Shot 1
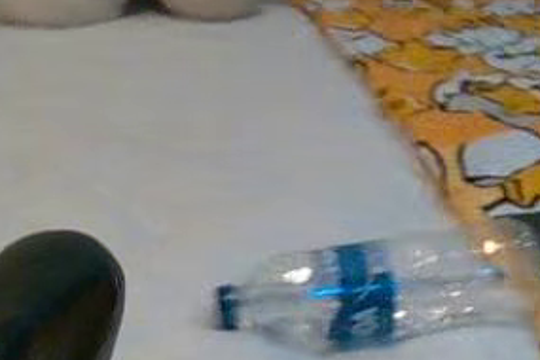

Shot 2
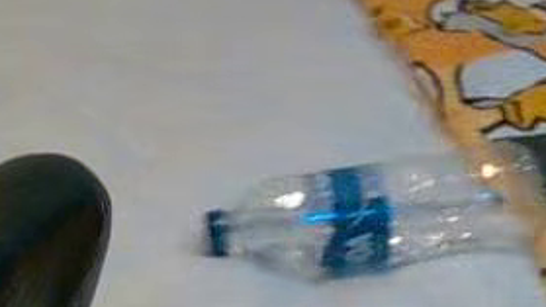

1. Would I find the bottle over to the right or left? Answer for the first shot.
Right.
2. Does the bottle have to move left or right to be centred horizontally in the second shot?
Left.
